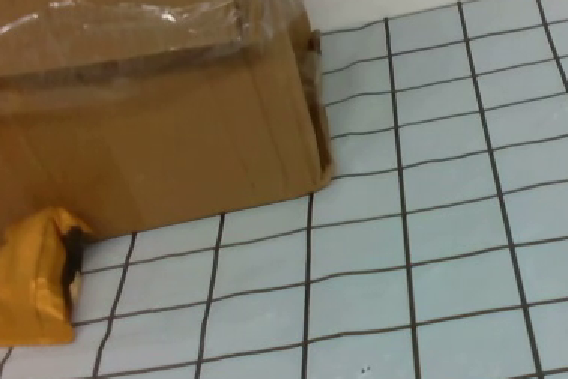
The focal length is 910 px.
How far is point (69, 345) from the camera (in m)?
0.452
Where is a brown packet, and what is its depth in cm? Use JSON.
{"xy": [35, 285], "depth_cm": 43.1}
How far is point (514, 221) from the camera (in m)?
0.467
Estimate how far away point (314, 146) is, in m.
0.481
